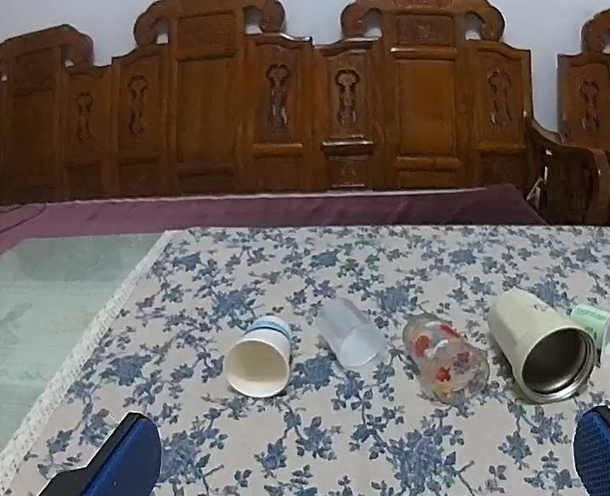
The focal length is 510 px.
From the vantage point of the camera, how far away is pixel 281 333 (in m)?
0.560

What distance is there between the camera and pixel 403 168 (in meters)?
1.575

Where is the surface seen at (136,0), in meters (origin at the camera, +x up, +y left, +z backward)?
(0.872, 0.618, -1.599)

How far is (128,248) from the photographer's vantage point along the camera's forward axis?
0.953 metres

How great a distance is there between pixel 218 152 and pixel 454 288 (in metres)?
1.113

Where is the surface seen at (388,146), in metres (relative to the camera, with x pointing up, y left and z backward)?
(0.323, -0.260, -1.581)

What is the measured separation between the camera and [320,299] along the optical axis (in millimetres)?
728

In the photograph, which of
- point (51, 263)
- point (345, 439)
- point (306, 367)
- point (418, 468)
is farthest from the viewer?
point (51, 263)

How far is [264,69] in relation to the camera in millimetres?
1589

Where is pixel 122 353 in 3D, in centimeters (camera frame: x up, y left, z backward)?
(-13.3, 23.9, -62.4)

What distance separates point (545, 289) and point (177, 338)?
0.536 meters

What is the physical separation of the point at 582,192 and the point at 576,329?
0.719 m

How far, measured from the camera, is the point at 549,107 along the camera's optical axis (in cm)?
155.3

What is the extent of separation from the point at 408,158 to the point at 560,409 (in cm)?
119.1

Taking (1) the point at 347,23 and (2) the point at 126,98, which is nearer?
(1) the point at 347,23

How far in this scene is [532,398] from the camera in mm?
490

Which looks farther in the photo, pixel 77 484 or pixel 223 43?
pixel 223 43

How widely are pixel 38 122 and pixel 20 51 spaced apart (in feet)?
1.013

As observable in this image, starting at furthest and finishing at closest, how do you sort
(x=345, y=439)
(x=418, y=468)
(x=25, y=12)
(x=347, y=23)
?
(x=25, y=12) → (x=347, y=23) → (x=345, y=439) → (x=418, y=468)

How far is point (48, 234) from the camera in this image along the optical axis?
1.385 m

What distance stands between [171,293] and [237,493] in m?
0.412

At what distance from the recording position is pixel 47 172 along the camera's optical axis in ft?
5.722

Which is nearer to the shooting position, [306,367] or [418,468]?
[418,468]
